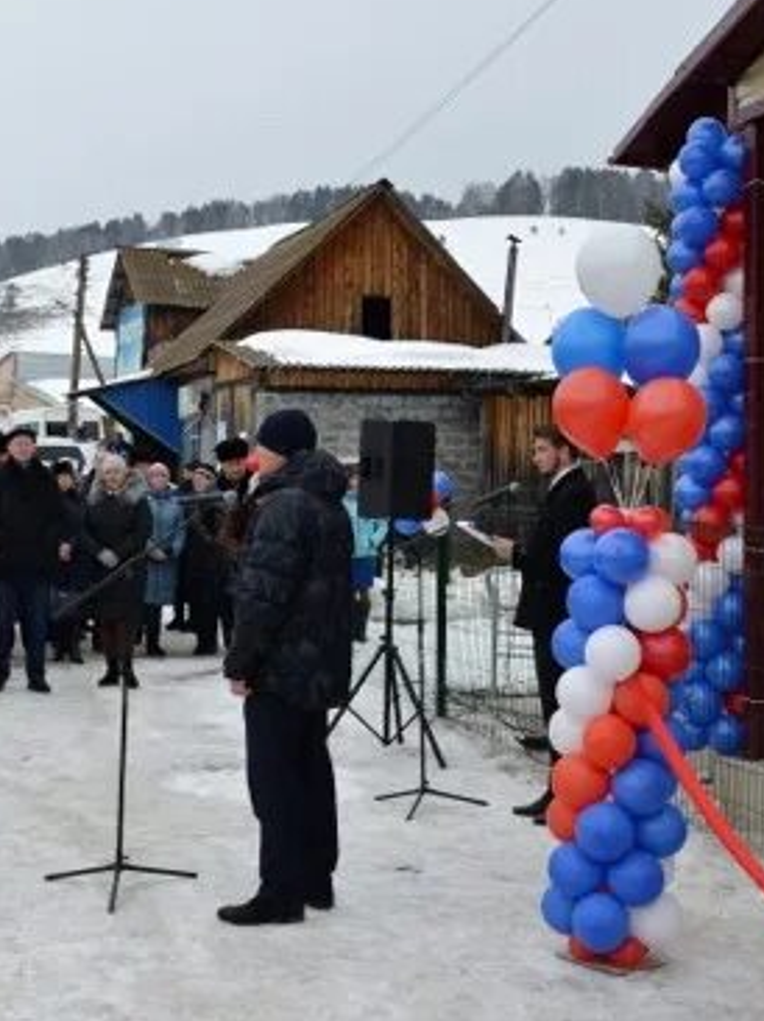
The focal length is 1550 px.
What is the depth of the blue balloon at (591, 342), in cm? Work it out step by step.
Opposite edges: (549, 340), (624, 340)
True size ≈ 27.1 cm
Apparent size = 624 - 549 = 75 px
Depth = focal length * true size / apparent size = 1550 * 27.1 / 75 = 560.1 cm
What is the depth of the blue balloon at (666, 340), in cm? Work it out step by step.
Opposite edges: (659, 304), (659, 379)
True size ≈ 27.0 cm
Apparent size = 379 - 304 = 75 px
Depth = focal length * true size / apparent size = 1550 * 27.0 / 75 = 558.0 cm
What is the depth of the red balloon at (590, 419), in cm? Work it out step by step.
Opposite edges: (590, 368), (590, 457)
True size ≈ 31.8 cm
Apparent size = 457 - 368 = 89 px
Depth = focal length * true size / apparent size = 1550 * 31.8 / 89 = 553.8 cm
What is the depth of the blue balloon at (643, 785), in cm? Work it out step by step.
Opposite edges: (611, 789), (675, 789)
True size ≈ 20.7 cm
Apparent size = 675 - 611 = 64 px
Depth = focal length * true size / apparent size = 1550 * 20.7 / 64 = 501.3 cm
